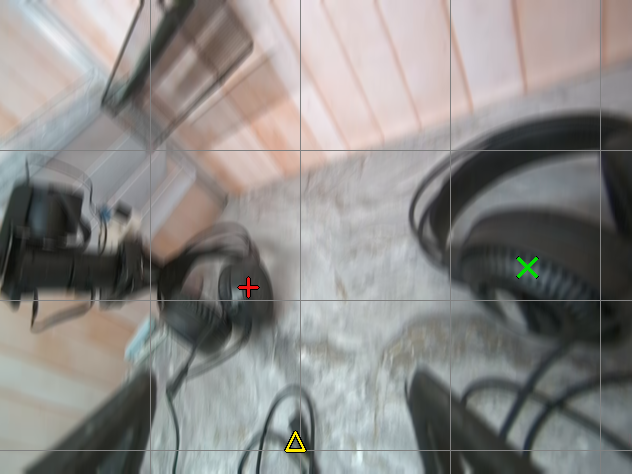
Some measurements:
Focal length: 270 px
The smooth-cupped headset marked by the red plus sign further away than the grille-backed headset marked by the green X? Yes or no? yes
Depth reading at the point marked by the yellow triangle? around 28.7 cm
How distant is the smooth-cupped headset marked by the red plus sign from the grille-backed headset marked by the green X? around 26.3 cm
